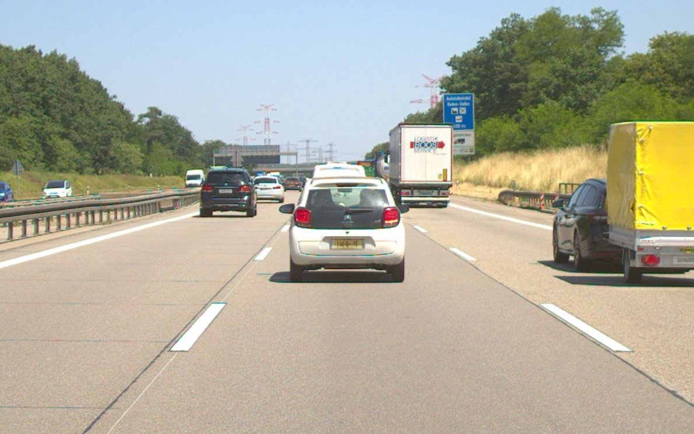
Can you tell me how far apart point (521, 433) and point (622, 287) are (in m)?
15.5

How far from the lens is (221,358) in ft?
54.4

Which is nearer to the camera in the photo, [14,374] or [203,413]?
[203,413]

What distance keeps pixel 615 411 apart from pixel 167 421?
2927 mm

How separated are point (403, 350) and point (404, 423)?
17.1ft

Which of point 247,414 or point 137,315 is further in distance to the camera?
point 137,315

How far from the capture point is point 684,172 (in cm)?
2563

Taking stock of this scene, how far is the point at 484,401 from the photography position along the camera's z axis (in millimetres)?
13671

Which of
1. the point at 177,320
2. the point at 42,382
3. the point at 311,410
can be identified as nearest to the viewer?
the point at 311,410

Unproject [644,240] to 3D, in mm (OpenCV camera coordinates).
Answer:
(4039, 314, 27021)

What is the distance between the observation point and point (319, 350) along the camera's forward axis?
1738cm

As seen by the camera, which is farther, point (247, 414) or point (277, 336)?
point (277, 336)

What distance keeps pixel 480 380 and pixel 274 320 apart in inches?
239

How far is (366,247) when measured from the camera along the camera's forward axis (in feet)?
85.3

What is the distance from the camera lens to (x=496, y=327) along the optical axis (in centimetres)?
1996

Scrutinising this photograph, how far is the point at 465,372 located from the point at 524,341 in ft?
9.97

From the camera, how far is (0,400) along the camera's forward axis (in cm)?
1338

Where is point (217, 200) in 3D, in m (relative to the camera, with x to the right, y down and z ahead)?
(-4.45, -0.56, 68.63)

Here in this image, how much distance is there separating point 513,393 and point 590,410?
113 centimetres

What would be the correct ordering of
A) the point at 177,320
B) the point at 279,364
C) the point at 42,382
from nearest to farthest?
the point at 42,382 → the point at 279,364 → the point at 177,320

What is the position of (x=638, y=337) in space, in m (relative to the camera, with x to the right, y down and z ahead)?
(2.79, 1.14, 19.04)

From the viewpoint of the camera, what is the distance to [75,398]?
13.7m

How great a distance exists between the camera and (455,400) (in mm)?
13611
